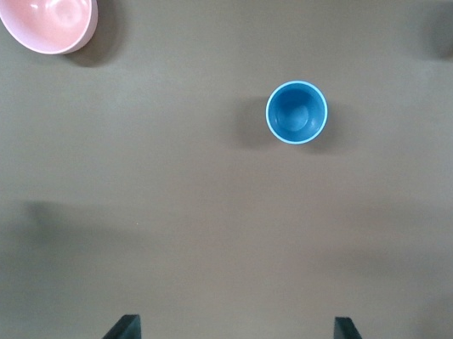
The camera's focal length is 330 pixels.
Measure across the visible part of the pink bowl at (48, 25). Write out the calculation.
Real span ≈ 12.0 cm
Edges: (6, 27), (95, 27)
Span in the image = 95 − 6 = 89 px
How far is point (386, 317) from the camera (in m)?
0.599
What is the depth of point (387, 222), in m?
0.556
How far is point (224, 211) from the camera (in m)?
0.565
